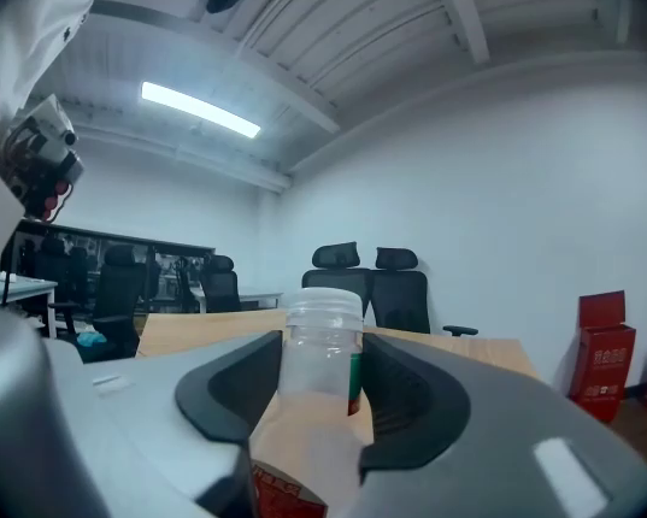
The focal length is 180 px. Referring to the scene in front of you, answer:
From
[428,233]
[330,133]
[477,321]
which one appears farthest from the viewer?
[330,133]

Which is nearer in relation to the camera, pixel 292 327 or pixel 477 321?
pixel 292 327

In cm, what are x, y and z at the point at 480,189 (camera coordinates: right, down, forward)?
(76.5, -33.5, 69.2)

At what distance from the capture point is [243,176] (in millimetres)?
1785

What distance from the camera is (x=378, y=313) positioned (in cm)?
87.6

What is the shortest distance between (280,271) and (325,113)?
60.79 inches

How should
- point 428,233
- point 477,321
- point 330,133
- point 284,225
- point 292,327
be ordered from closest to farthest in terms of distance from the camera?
point 292,327 < point 477,321 < point 428,233 < point 330,133 < point 284,225

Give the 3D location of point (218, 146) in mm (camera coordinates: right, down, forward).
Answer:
(-1064, -1135, 1518)

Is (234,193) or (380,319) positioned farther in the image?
(234,193)

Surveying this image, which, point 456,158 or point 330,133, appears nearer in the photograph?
point 456,158

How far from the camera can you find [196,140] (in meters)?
1.366

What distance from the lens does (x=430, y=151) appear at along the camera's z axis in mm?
877

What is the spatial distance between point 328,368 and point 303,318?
0.023 metres

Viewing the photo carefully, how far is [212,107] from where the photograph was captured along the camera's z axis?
3.026 feet

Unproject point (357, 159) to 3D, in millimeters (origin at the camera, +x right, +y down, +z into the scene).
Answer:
(258, -764, 1280)

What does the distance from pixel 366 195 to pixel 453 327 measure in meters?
0.946

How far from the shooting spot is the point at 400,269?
3.091ft

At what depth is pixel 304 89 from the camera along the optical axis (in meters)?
1.063

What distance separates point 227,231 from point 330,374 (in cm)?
239.4

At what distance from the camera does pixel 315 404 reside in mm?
65

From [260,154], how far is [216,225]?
1024 millimetres

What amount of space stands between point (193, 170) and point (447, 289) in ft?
8.960

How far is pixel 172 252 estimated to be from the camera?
1.688m
